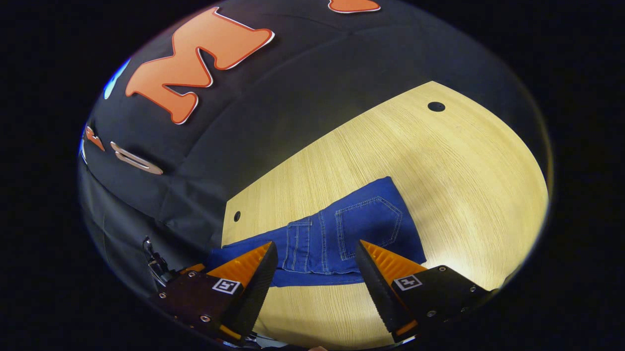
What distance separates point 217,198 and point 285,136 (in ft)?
1.734

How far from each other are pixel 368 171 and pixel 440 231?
0.222m

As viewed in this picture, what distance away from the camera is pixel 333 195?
0.385 m

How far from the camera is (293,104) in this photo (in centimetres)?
38.5

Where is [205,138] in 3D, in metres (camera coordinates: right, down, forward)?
(-0.324, -0.128, 0.394)

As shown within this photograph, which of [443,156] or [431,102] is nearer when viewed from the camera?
[443,156]

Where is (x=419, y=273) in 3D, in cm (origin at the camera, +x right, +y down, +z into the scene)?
(6.8, 6.9, 6.4)

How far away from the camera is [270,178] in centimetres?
60.0

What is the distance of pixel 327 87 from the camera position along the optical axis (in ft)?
1.177

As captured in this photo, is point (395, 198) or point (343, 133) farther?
point (343, 133)

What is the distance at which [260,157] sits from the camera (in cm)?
53.6

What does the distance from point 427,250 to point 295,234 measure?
0.302 metres

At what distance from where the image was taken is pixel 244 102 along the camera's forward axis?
1.105ft

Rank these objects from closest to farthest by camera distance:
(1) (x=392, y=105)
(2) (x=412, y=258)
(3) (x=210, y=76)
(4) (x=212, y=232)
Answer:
(2) (x=412, y=258), (3) (x=210, y=76), (1) (x=392, y=105), (4) (x=212, y=232)

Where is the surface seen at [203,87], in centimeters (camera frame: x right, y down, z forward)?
(-25.9, -24.1, 25.4)

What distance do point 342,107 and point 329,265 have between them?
464 millimetres

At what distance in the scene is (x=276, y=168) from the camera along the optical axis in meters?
0.609

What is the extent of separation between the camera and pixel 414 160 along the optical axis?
0.298 m

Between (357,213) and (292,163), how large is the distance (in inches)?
12.95

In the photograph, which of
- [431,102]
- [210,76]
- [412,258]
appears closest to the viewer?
[412,258]

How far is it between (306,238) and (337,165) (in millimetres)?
233

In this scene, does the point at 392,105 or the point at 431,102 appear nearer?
the point at 431,102

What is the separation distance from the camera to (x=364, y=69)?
1.045ft
